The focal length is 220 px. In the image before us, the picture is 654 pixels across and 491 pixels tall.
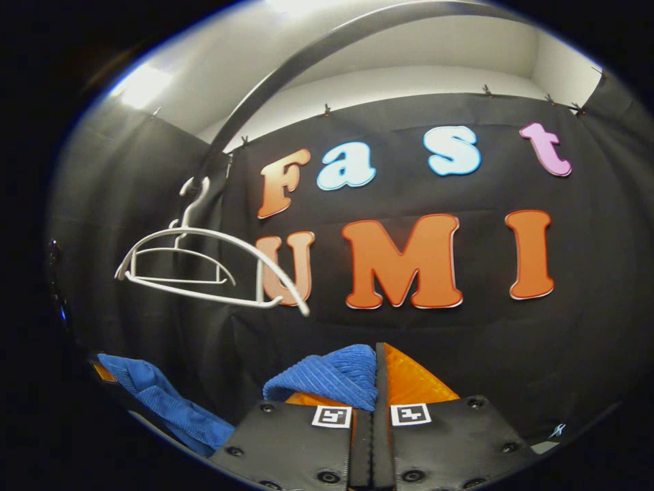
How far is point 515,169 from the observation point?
52.3cm

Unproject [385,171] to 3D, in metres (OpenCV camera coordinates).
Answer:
(0.221, -0.337, 0.801)

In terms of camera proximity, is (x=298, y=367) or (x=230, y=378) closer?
(x=298, y=367)

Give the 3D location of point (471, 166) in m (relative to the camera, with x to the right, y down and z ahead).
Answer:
(0.509, -0.341, 0.620)

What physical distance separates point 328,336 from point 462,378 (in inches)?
21.81

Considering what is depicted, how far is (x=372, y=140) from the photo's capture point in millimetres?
858

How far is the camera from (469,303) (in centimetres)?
56.5

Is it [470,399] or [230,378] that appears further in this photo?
[230,378]

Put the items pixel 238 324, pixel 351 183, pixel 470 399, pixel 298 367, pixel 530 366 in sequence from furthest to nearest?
pixel 238 324
pixel 351 183
pixel 530 366
pixel 298 367
pixel 470 399

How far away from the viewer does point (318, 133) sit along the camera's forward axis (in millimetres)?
1033

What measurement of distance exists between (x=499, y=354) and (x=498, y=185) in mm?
671

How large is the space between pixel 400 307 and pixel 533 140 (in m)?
0.949

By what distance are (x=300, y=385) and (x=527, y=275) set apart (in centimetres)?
74.6

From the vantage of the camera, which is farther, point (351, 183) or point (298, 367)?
point (351, 183)

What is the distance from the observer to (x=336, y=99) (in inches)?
46.64

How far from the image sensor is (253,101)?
0.144 metres

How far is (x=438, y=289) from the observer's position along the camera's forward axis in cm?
63.0

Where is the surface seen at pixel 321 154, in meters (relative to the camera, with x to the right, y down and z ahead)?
(-0.045, -0.503, 0.989)

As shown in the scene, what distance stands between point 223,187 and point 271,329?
38.72 inches

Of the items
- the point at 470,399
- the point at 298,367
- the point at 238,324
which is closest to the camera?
the point at 470,399

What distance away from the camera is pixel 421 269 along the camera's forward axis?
67.2 centimetres

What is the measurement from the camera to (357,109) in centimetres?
94.6

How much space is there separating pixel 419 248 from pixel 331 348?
22.54 inches
